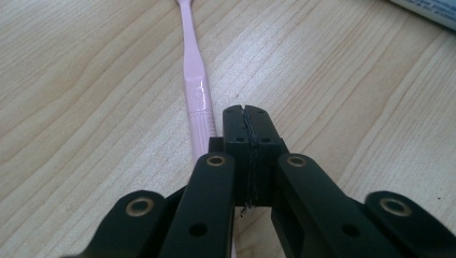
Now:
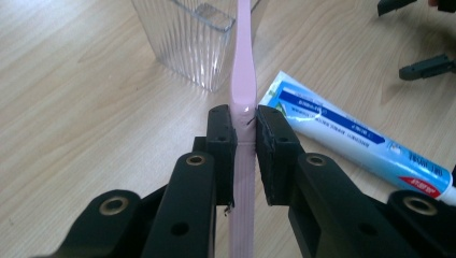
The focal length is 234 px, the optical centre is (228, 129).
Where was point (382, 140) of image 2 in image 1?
out of view
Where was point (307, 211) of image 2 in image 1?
on the gripper
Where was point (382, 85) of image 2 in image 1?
out of view
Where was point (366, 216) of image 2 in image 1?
on the gripper
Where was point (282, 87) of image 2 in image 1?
out of view
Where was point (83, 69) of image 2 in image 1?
out of view
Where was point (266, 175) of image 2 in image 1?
on the gripper
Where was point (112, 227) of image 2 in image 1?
on the gripper
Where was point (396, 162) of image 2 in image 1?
out of view
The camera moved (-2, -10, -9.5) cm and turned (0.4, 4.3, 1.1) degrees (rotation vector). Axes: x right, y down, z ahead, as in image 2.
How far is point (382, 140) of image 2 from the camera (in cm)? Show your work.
In image 1: out of view, so can't triangulate
Depth by eye ≈ 22.2 cm
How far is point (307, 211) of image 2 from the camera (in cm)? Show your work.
In image 1: it moves with the camera, so can't triangulate
Depth by eye ≈ 7.6 cm
